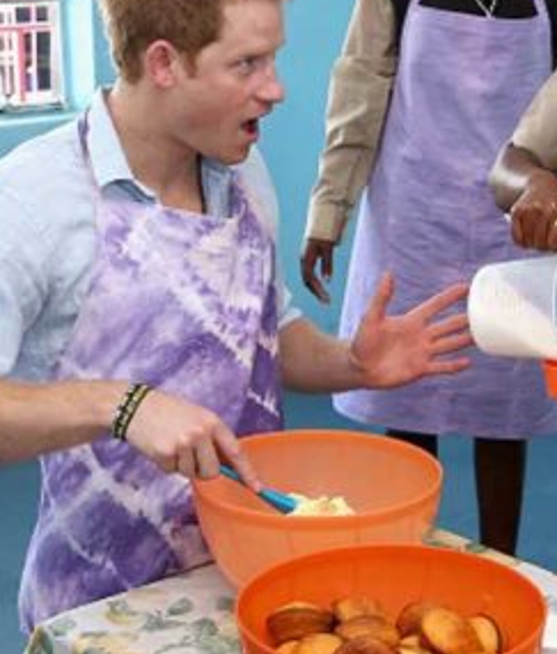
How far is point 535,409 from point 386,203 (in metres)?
0.51

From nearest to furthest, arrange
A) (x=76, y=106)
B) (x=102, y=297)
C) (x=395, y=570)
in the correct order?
(x=395, y=570), (x=102, y=297), (x=76, y=106)

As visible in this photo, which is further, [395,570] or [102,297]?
[102,297]

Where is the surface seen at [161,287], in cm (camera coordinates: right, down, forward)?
(-13, -4, 175)

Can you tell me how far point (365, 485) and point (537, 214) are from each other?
1.44 feet

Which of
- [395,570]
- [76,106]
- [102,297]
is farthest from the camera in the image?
[76,106]

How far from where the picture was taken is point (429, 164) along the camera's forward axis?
300cm

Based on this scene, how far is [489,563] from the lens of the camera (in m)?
1.38

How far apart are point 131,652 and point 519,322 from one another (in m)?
0.60

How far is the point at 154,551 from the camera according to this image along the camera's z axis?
69.2 inches

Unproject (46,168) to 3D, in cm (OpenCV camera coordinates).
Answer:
(-26, -18, 172)

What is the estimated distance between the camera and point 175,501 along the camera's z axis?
1762 mm

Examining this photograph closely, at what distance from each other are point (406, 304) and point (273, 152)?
1751 mm

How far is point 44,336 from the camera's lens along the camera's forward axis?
5.70 feet

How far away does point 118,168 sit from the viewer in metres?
1.74

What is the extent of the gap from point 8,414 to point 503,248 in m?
1.60

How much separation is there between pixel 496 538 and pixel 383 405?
1.28 ft

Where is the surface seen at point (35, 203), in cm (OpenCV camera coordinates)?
(-26, -13, 169)

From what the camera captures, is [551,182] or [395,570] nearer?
[395,570]

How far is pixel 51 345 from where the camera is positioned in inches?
68.5

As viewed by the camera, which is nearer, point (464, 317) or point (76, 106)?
point (464, 317)

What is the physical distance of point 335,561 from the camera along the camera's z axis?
1.43m

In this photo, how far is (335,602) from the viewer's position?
4.63 ft
